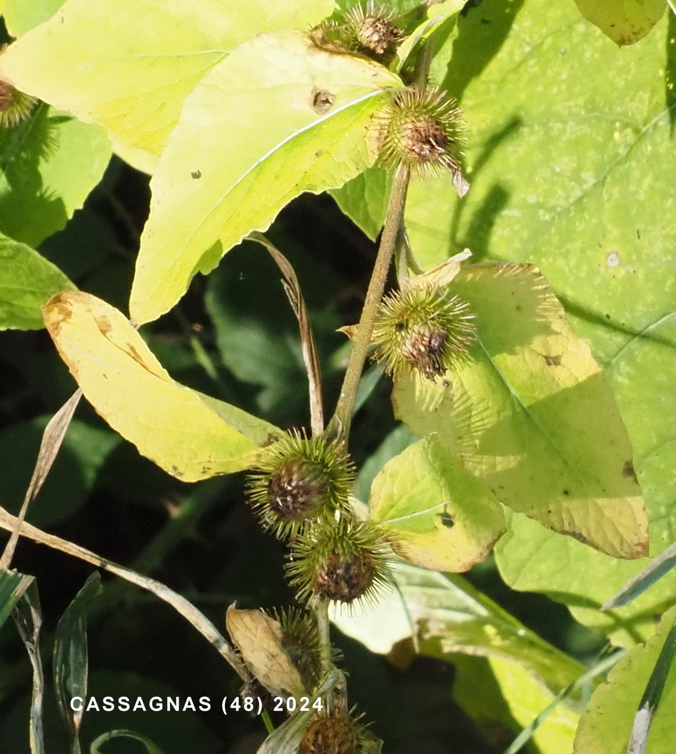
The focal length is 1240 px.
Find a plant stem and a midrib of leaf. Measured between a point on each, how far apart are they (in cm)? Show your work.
Plant stem: pixel (370, 305), depth ~ 28.0 cm
Midrib of leaf: pixel (268, 155), depth ~ 25.8 cm
Difference in the image plane ~ 3.7 cm
Depth difference = 28.0 - 25.8 = 2.2 cm
Straight-line distance = sqrt(difference in the image plane**2 + depth difference**2) = sqrt(3.7**2 + 2.2**2) = 4.3 cm
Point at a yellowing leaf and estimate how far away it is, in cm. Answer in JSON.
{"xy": [533, 414], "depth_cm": 28.4}
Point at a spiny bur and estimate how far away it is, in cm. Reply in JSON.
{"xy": [422, 333], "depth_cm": 26.8}
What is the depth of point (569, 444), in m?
0.282
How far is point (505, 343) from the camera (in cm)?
28.4
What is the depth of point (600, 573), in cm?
33.5
